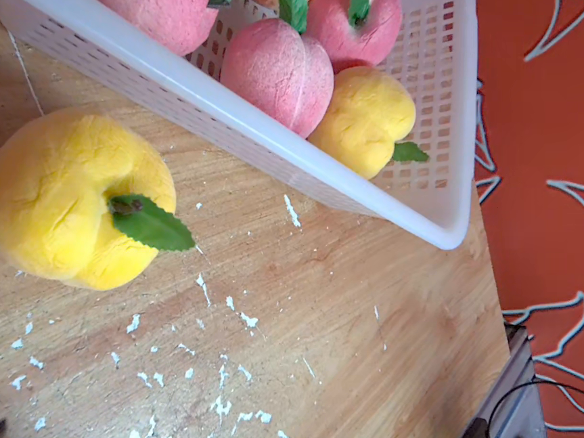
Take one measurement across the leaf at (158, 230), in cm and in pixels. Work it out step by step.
True span ≈ 3.7 cm
Endpoints: (110, 198), (186, 249)
Span in pixels = √((186 − 110)² + (249 − 198)²) = 92 px
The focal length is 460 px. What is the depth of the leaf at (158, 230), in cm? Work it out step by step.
Depth = focal length × true span ÷ span in pixels = 460 × 3.7 ÷ 92 = 18.5 cm
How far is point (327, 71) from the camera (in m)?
0.285
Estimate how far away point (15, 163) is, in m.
0.178
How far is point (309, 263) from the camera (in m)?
0.371
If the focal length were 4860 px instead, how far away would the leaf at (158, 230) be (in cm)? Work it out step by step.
Depth = focal length × true span ÷ span in pixels = 4860 × 3.7 ÷ 92 = 195.5 cm
